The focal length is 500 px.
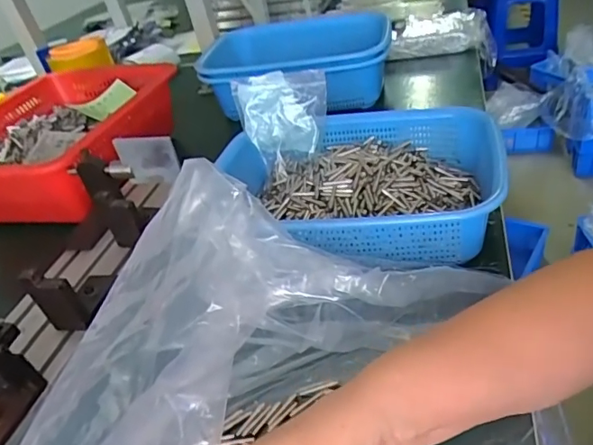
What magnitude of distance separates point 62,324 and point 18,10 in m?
0.760

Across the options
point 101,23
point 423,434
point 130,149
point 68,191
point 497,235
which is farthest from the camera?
point 101,23

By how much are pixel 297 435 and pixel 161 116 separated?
64.2 centimetres

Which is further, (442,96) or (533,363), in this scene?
(442,96)

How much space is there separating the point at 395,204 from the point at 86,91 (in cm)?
60.5

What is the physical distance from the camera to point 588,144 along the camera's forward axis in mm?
1638

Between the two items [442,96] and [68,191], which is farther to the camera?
[442,96]

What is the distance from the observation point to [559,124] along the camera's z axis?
5.594 ft

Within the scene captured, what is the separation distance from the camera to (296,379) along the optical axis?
360 millimetres

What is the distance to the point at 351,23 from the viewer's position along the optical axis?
840 mm

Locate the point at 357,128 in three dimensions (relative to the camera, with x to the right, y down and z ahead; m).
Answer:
(0.071, -0.103, 0.568)

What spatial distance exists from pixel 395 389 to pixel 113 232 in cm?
35.6

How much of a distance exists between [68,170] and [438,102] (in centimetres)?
50.1

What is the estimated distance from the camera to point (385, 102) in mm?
809

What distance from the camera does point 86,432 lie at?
226 mm

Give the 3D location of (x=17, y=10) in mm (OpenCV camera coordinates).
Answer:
(-471, -360, 985)

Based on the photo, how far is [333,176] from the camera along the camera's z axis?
1.647 ft

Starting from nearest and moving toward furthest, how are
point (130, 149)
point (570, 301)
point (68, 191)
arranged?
point (570, 301) → point (130, 149) → point (68, 191)

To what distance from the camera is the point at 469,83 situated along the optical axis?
0.791m

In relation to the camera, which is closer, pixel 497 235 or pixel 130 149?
pixel 497 235

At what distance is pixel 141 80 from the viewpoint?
2.630ft

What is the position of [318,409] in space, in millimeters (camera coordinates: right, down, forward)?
(12, 94, 246)

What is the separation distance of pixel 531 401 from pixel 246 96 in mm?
411
